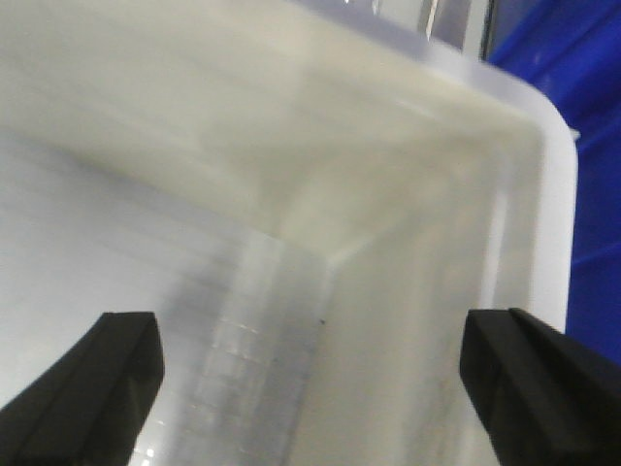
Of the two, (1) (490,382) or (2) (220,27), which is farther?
(2) (220,27)

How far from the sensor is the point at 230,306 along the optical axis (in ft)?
1.175

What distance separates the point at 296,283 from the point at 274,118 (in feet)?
0.549

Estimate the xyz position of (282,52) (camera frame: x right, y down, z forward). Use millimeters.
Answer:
(-12, -71, 207)

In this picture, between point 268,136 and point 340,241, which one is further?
point 340,241

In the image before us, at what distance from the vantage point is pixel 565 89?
429 mm

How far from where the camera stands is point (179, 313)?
346mm

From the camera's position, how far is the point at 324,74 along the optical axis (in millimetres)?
211

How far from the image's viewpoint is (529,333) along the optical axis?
4.03 inches

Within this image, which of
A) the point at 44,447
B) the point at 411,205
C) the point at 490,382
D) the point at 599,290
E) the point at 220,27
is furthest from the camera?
the point at 599,290

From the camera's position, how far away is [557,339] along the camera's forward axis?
0.315ft

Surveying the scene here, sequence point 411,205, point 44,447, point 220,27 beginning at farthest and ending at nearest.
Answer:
1. point 411,205
2. point 220,27
3. point 44,447

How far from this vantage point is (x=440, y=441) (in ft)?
0.557

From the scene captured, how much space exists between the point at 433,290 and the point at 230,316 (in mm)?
185

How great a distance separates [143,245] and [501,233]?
268mm

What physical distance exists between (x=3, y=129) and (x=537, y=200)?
1.193 ft

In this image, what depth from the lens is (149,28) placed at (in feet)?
0.707

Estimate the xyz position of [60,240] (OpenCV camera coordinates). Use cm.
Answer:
(-18.0, 1.7, 34.7)

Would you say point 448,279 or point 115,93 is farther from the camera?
point 115,93

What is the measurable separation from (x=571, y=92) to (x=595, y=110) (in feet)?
0.109

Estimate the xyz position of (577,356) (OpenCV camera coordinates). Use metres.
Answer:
(0.050, 0.026, 0.090)

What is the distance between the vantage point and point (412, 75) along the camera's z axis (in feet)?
0.658
